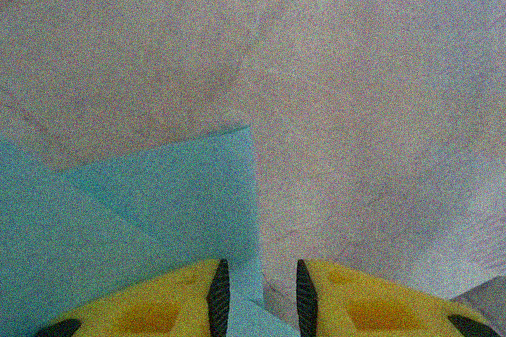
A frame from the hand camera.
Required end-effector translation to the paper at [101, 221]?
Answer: The paper at [101, 221] is 3.1 centimeters left, 2.6 centimeters up and 1.1 centimeters back.
